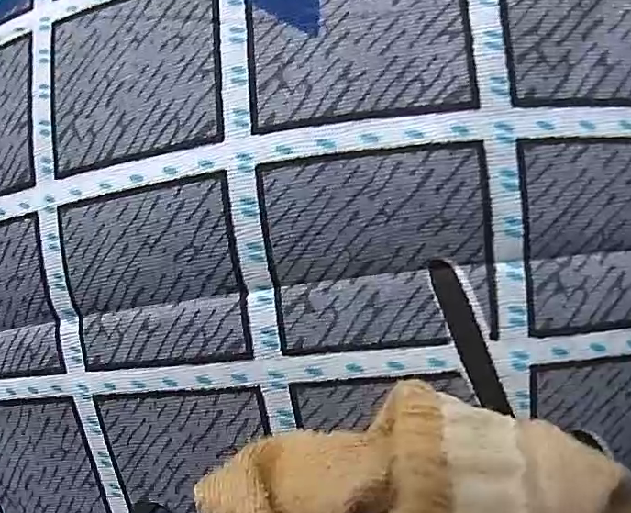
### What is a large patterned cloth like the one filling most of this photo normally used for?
It is normally used to cover a bed or another piece of furniture.

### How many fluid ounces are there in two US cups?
Two US cups contain 16 US fluid ounces.

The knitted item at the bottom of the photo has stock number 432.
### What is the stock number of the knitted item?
Stock number 432

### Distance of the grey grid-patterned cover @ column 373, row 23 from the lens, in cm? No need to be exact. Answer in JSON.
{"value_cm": 9}

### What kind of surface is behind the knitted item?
Grey fabric with a pale grid

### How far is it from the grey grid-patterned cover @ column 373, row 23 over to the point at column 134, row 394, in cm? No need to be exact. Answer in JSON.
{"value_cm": 8}

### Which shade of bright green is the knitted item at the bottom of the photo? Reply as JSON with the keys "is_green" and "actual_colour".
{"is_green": false, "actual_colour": "tan and cream"}

